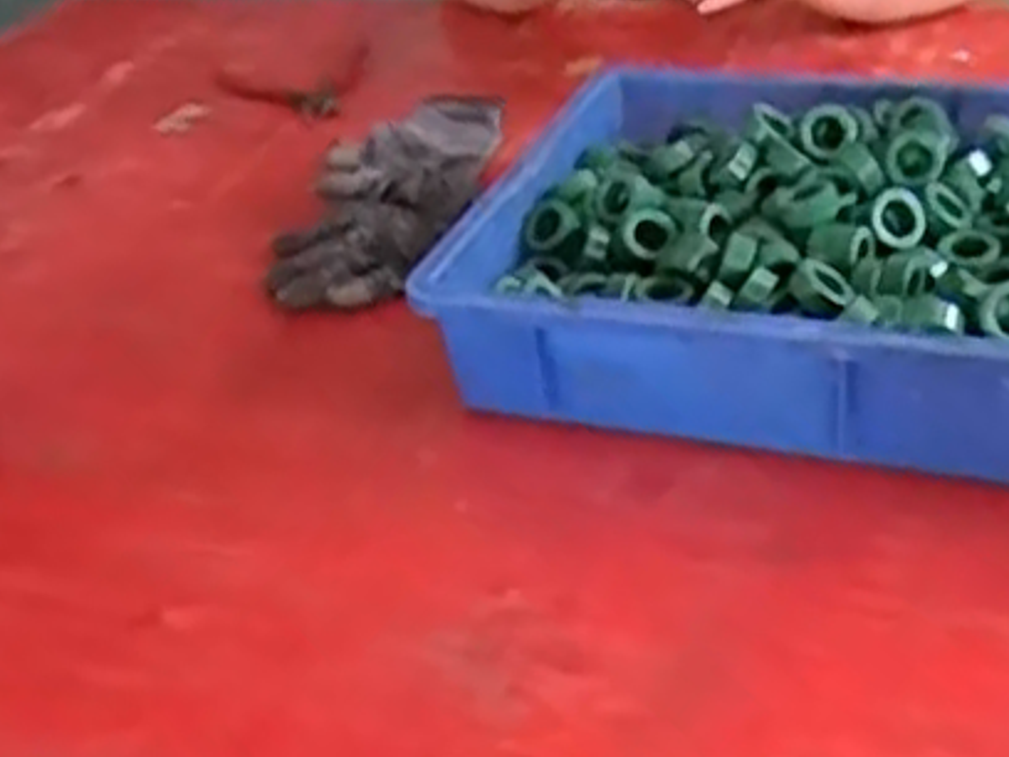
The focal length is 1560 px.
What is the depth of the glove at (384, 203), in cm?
102.7
